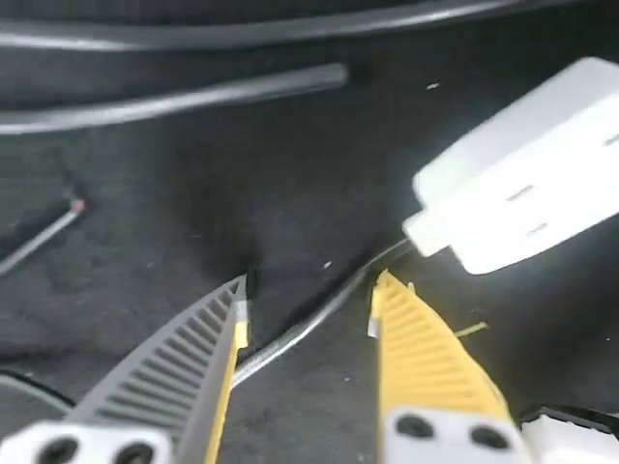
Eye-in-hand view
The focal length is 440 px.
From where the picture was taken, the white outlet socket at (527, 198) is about 10 centimeters away.
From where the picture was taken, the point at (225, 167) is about 12 centimeters away.
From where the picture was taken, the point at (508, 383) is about 17 centimeters away.
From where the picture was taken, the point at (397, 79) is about 11 centimeters away.
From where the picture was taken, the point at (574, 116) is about 10 centimeters away.
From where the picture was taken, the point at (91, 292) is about 13 centimeters away.
